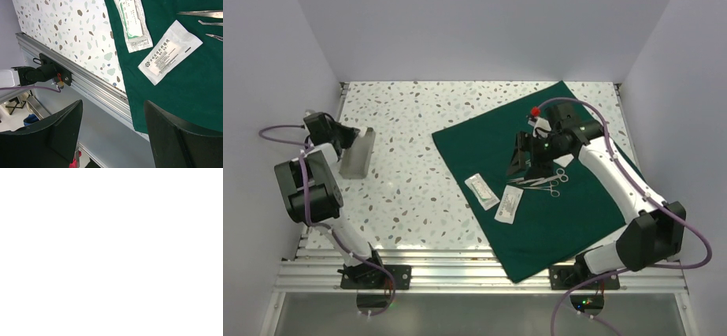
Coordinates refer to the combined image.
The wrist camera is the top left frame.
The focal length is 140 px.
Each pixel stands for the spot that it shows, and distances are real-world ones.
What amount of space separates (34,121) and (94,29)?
235.9cm

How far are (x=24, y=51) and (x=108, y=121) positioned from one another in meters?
0.560

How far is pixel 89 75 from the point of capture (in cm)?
46.8

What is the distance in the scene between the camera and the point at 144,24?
0.266 meters

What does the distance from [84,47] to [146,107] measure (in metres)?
0.330

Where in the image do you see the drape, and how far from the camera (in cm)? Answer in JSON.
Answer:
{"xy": [181, 91], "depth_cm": 28.8}

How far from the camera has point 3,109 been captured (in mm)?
2641

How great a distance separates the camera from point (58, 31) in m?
0.453

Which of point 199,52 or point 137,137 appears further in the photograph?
point 137,137

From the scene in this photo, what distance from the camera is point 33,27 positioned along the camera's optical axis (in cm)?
53.8

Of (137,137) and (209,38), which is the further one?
(137,137)

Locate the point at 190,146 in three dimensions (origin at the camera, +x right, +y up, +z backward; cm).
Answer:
(3.3, -2.6, -5.8)

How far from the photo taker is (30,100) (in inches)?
37.30

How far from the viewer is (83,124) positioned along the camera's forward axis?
0.676 meters

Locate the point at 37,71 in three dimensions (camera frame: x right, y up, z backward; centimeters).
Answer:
(-27.5, 5.2, -48.9)

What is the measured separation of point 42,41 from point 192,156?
623mm

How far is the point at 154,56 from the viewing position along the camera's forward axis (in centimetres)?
28.4

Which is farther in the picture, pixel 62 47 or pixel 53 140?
pixel 62 47
